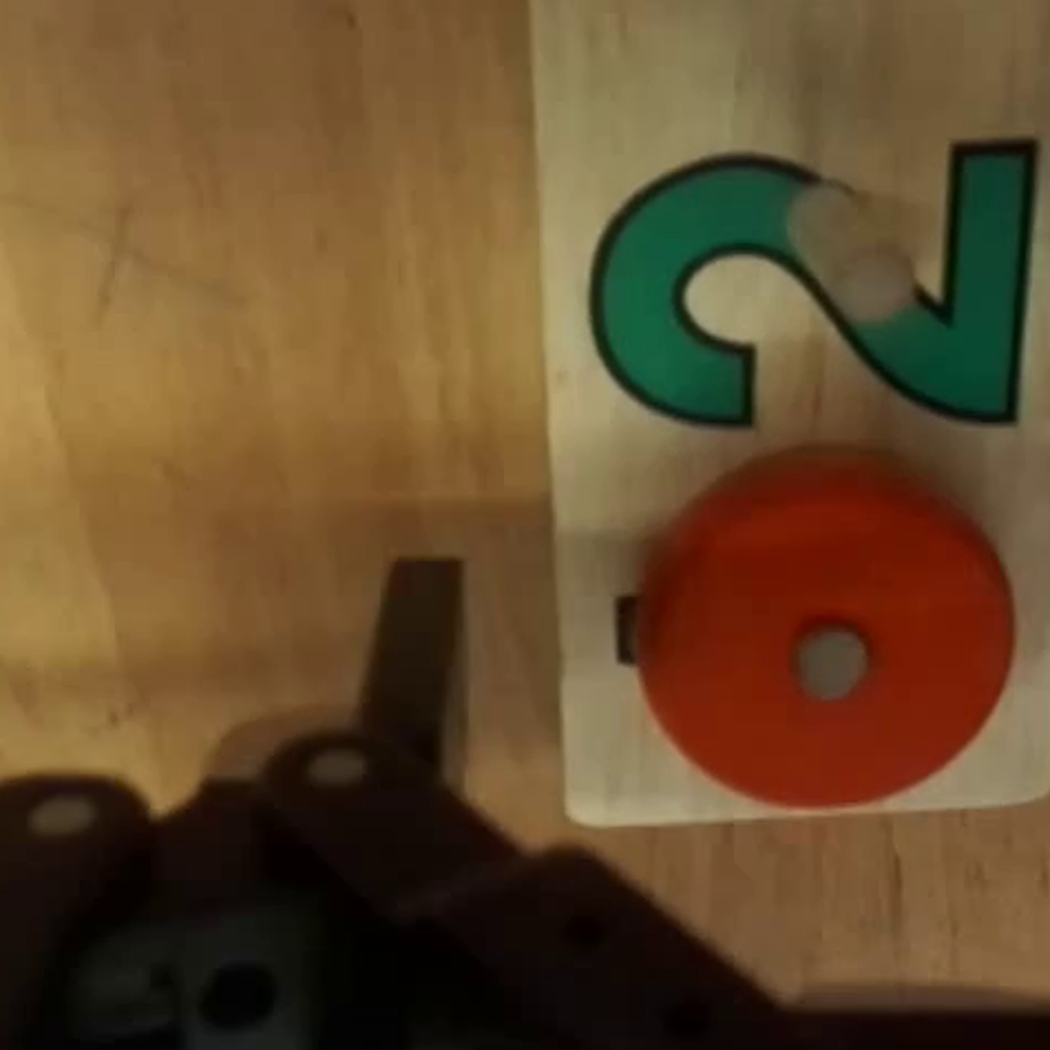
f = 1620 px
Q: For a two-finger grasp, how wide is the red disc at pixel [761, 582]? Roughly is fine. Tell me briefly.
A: About 0.04 m.
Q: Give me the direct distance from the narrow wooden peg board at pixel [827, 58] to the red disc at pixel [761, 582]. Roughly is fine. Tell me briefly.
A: Roughly 0.05 m in a straight line.
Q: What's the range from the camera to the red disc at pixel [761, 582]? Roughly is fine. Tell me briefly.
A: Looks like 0.16 m.
